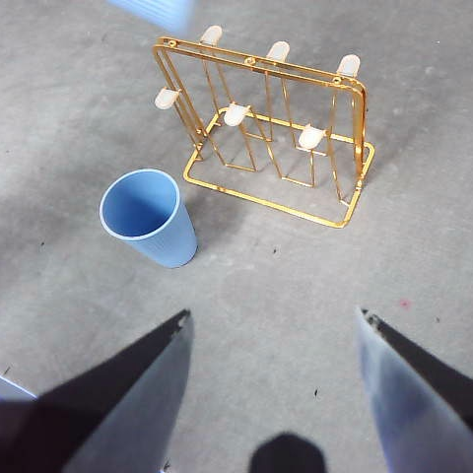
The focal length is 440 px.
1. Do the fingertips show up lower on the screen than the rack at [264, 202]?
yes
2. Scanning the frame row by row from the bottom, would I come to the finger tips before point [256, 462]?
no
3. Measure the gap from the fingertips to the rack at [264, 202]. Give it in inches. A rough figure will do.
17
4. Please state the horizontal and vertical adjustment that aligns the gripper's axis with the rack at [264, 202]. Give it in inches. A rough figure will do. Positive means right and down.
(-1, 4)
